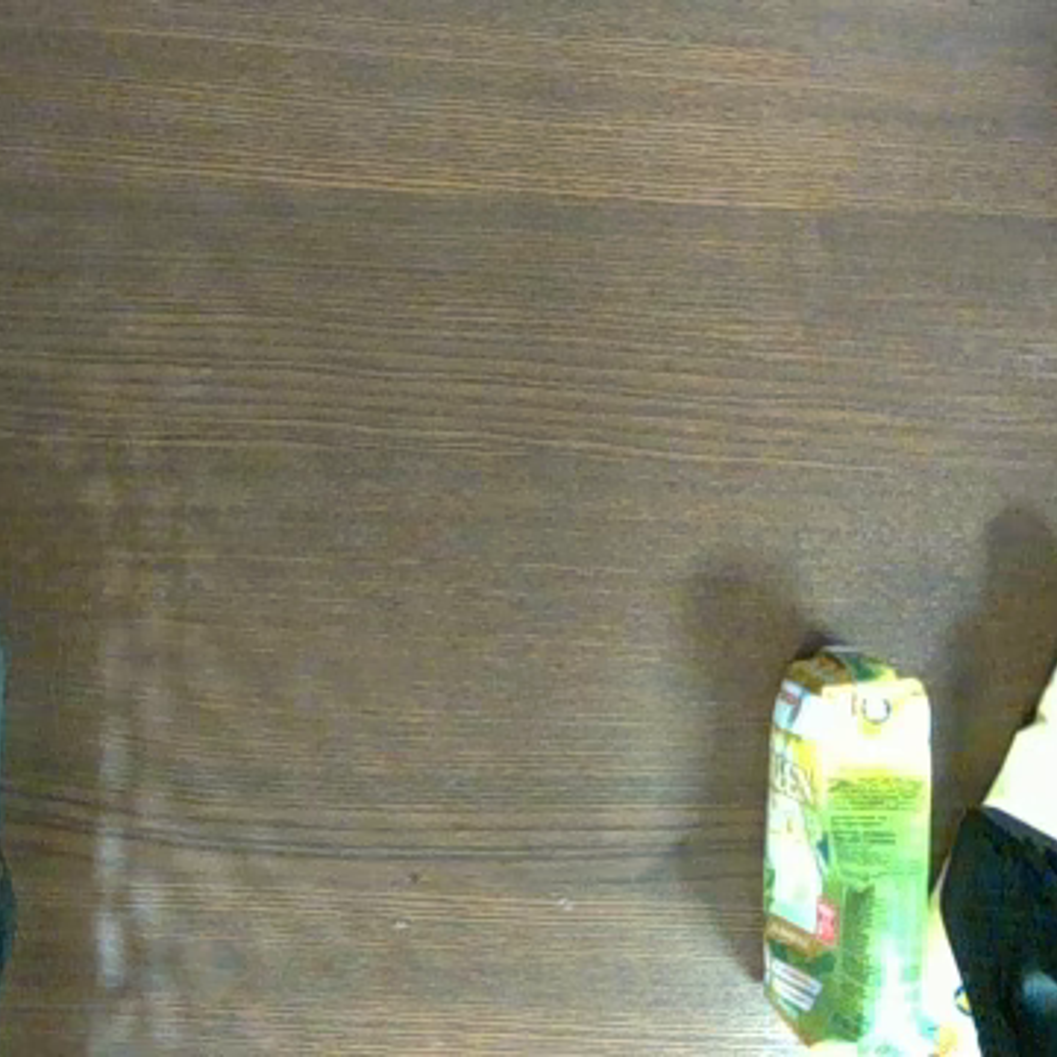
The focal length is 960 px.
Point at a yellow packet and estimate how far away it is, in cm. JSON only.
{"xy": [850, 744], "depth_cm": 33.3}
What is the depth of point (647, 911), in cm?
38.3
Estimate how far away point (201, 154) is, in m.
0.391
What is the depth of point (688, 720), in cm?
38.5
